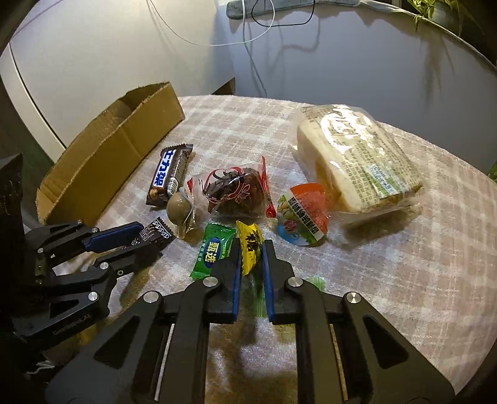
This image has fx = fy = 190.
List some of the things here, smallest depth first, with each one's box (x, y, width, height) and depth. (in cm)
1. packaged bread: [297, 105, 126, 119], 11.6 cm
2. red clear snack package: [187, 156, 89, 71], 13.1 cm
3. brown packaged egg: [166, 191, 27, 48], 13.6 cm
4. green snack packet: [190, 223, 46, 57], 13.7 cm
5. cardboard box: [36, 82, 149, 143], 15.2 cm
6. chocolate bar: [146, 144, 47, 62], 16.9 cm

